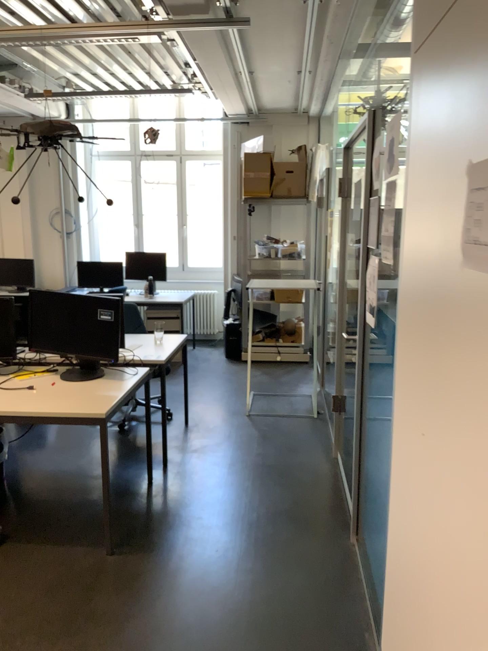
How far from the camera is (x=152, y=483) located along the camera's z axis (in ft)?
10.9

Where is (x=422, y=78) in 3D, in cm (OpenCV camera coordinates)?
(49, -65, 149)

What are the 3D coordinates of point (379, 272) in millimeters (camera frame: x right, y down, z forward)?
(578, -197, 2316)

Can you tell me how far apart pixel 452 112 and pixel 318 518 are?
2.36 metres

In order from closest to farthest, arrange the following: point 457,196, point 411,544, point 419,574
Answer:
1. point 457,196
2. point 419,574
3. point 411,544

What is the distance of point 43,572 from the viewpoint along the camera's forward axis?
8.20 ft

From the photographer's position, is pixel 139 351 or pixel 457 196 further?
pixel 139 351

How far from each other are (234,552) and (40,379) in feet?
4.55

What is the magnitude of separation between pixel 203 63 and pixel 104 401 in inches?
113

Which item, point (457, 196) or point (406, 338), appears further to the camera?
point (406, 338)

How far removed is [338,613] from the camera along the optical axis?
223 cm

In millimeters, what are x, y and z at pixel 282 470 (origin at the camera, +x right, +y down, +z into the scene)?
(256, 992, 3549)

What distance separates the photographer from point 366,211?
251 cm

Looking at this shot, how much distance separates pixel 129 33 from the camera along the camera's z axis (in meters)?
3.45

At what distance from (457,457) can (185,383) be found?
10.8ft

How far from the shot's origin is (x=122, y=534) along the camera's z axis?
2797 millimetres

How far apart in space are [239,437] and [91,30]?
2.94 m

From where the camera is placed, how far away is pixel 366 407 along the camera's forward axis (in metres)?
2.53

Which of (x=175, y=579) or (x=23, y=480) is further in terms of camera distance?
(x=23, y=480)

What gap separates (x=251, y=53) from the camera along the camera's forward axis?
403 centimetres

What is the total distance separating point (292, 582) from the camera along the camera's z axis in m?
2.43

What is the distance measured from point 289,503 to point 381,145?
2.00 meters

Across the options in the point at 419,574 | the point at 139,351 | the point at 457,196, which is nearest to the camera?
the point at 457,196
